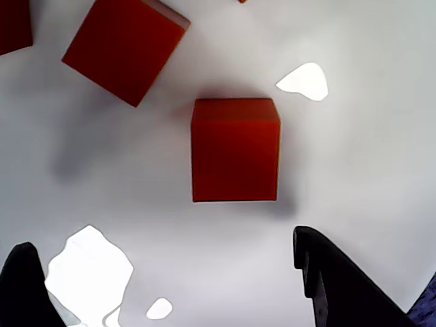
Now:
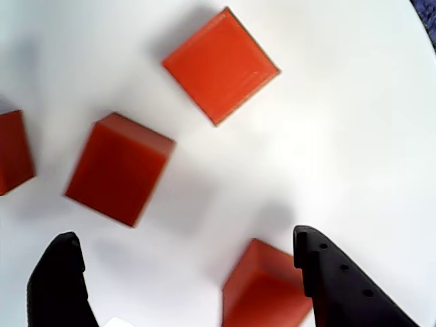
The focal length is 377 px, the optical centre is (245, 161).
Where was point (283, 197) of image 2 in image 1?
[302, 104]
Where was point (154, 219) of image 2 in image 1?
[156, 108]
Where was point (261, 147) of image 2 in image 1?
[286, 46]
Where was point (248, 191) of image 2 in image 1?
[265, 90]
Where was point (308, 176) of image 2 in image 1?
[332, 86]
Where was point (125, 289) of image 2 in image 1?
[107, 190]
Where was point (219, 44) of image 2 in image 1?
out of view
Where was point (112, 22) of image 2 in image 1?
out of view
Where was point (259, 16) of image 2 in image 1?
out of view
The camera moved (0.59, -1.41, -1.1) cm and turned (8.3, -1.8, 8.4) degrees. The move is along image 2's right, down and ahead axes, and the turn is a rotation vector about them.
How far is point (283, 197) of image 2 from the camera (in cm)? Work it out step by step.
Same point in image 1: (302, 104)
Lens distortion: small
Corrected for the turn = (302, 104) rotated by (-8.3, 1.8, -8.4) degrees = (308, 150)
Shift in y = 150 − 197 = -47 px
Pixels from centre = 150 − 161 = -11 px
Depth = (focal length × move down − pixels from centre × move ahead) / shift = (377 × (-1.41) − (-11) × (-1.1)) / (-47) = (-531.57 − 12.1) / (-47) = -543.67 / (-47) = 11.6 cm
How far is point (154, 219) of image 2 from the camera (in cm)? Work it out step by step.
Same point in image 1: (156, 108)
Lens distortion: small
Corrected for the turn = (156, 108) rotated by (-8.3, 1.8, -8.4) degrees = (166, 175)
Shift in y = 175 − 219 = -44 px
Pixels from centre = 175 − 161 = 14 px
Depth = (focal length × move down − pixels from centre × move ahead) / shift = (377 × (-1.41) − 14 × (-1.1)) / (-44) = (-531.57 − (-15.4)) / (-44) = -516.17 / (-44) = 11.7 cm
